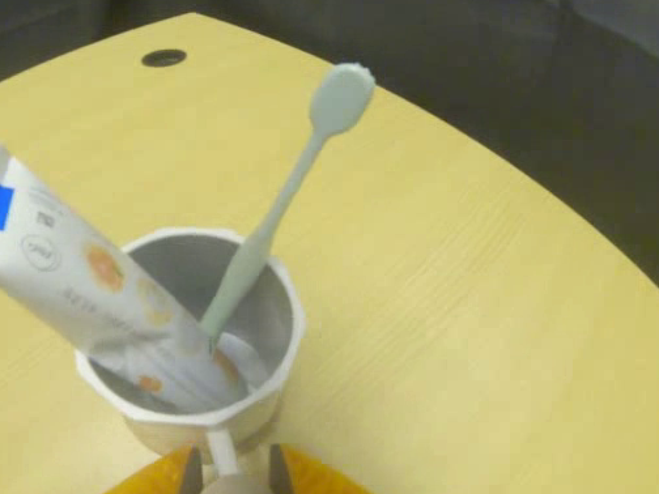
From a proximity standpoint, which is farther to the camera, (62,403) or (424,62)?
(424,62)

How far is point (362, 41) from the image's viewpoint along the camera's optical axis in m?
0.553

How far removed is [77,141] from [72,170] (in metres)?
0.048

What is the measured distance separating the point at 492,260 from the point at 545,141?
8.38 inches

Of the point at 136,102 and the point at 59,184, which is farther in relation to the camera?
the point at 136,102

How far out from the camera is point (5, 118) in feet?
1.167

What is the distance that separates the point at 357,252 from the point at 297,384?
11.3cm

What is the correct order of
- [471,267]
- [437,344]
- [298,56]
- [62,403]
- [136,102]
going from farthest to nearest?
1. [298,56]
2. [136,102]
3. [471,267]
4. [437,344]
5. [62,403]

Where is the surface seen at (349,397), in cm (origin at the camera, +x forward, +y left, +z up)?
(22.7, -1.4, -9.3)

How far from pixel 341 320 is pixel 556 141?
34.0cm

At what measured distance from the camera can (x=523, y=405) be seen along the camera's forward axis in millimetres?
239

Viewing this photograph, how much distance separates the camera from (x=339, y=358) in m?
0.242

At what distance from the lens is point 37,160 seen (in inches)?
12.52

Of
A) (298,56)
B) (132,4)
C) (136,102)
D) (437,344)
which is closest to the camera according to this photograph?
(437,344)

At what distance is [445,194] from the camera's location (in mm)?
357

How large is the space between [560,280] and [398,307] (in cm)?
15.3

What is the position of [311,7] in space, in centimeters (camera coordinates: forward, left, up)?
(58.3, 0.0, 42.8)

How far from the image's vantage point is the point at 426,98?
1.707ft

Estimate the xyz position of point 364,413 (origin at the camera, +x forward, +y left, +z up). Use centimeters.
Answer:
(22.2, -2.3, -10.2)

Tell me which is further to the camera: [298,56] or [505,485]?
[298,56]

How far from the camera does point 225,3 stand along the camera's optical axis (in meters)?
0.714

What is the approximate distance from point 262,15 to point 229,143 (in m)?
0.482

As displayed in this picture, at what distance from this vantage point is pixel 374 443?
211mm
